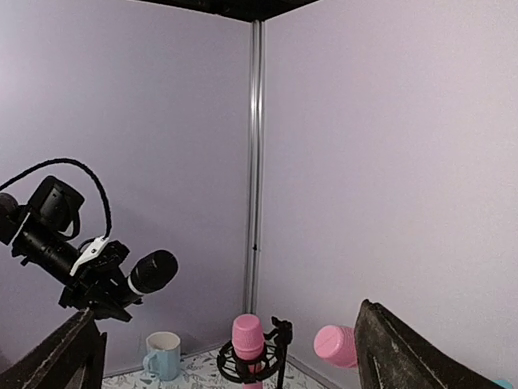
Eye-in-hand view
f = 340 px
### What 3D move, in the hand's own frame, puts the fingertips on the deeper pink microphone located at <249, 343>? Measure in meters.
0.032 meters to the right, 0.316 meters down, 0.199 meters forward

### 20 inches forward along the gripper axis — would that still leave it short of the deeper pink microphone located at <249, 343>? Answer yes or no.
no

